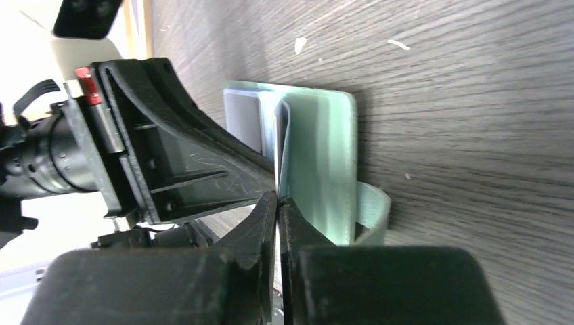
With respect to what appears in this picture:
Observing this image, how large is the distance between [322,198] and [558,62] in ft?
0.341

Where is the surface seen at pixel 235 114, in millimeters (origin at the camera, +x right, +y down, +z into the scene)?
(-37, -39, 225)

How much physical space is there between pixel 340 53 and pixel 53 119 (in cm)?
18.0

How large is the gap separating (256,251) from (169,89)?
14.8 centimetres

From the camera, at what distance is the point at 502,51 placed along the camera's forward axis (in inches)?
3.25

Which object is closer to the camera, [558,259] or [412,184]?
[558,259]

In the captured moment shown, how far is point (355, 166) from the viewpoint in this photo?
13.6cm

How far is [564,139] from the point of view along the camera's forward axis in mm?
75

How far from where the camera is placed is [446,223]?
0.355 ft

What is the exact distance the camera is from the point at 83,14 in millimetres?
160

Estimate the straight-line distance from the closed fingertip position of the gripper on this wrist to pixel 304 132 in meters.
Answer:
0.040

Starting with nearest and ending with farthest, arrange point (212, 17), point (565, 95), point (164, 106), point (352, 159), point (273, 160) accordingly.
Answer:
1. point (565, 95)
2. point (352, 159)
3. point (164, 106)
4. point (273, 160)
5. point (212, 17)

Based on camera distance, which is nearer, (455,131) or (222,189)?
(455,131)

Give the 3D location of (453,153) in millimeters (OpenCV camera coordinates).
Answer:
(59, -4, 101)

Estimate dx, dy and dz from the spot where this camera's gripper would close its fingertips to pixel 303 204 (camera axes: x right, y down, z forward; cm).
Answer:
(1.4, 0.3, 1.4)

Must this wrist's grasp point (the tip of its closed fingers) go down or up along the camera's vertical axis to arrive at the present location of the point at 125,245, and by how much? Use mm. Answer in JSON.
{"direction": "down", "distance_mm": 101}

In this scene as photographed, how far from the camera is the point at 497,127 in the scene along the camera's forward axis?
88mm

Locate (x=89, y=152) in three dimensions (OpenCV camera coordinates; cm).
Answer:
(-10.9, -0.8, 16.3)

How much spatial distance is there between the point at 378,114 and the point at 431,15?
41 millimetres

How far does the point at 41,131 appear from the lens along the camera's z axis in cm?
18.2

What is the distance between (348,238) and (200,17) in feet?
0.838

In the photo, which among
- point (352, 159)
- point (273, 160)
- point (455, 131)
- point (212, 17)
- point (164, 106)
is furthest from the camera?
point (212, 17)

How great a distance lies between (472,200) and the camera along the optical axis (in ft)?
0.323

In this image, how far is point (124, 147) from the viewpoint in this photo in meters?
0.165

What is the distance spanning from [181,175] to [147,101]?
0.157 feet

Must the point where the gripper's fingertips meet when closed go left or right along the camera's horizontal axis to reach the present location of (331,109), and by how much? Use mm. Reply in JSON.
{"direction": "right", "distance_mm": 26}

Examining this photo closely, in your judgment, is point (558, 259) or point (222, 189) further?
point (222, 189)
